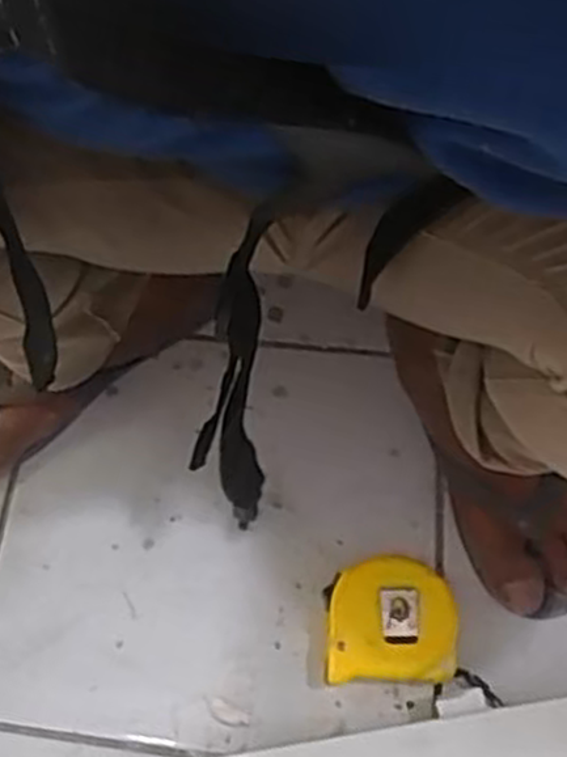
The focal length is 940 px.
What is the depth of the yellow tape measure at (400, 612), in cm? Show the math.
Edges: (326, 620), (459, 620)
Physical size ≈ 8.2 cm
Size in pixels = 459 − 326 = 133 px
Distance = focal length × physical size ÷ size in pixels = 940 × 8.2 ÷ 133 = 58.0 cm
